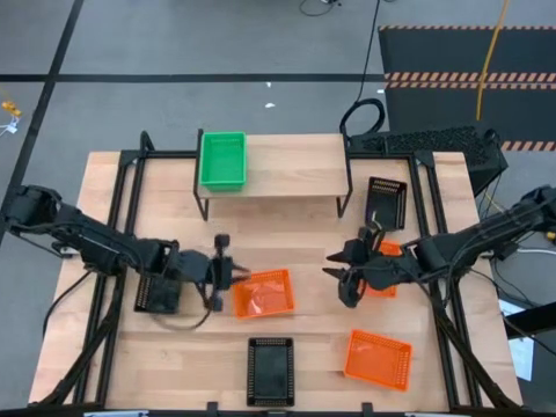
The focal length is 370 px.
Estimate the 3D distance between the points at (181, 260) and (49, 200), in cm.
28.0
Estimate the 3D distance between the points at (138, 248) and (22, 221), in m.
0.211
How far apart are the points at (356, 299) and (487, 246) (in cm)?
33.1
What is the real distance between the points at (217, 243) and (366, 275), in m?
0.351
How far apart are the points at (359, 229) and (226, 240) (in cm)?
30.7
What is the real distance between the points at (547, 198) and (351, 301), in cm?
42.4
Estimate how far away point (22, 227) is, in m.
0.672
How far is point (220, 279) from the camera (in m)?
0.797
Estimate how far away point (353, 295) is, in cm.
76.0
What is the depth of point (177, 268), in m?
0.747
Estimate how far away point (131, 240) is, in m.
0.765
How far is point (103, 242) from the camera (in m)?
0.725
